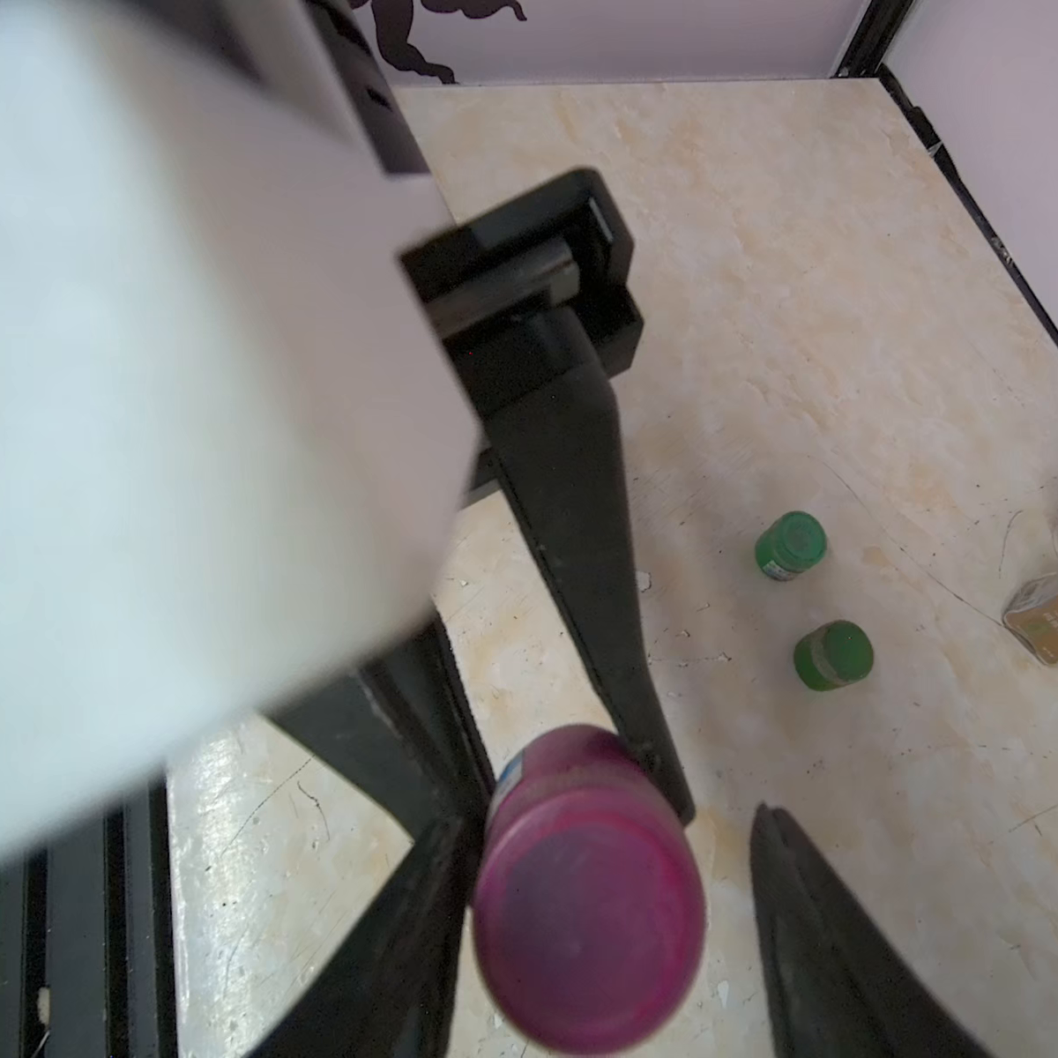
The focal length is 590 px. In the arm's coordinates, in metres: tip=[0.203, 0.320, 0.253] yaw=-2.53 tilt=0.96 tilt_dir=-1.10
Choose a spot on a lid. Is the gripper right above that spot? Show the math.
Lid: pixel (584, 924)
Spot straight below the gripper: (609, 848)
Gap right in the image ≈ -0.005 m
Gap up in the image ≈ -0.009 m
Image right, in the arm's axes = (cos(yaw), sin(yaw)) = (cos(-2.53), sin(-2.53)) = (-0.819, -0.574)
Image up, in the arm's axes = (-sin(yaw), cos(yaw)) = (0.574, -0.819)
Move = gap right * image right + gap up * image up = -0.005 * (-0.819, -0.574) + (-0.009) * (0.574, -0.819) = (-0.001, 0.010) m
Target = tip + move = (0.203, 0.320) + (-0.001, 0.010) = (0.202, 0.330) m
Length of the move = sqrt((-0.001)^2 + 0.010^2) = 0.010 m
Lined up (within 0.02 m)? 0.010 < 0.02, so yes
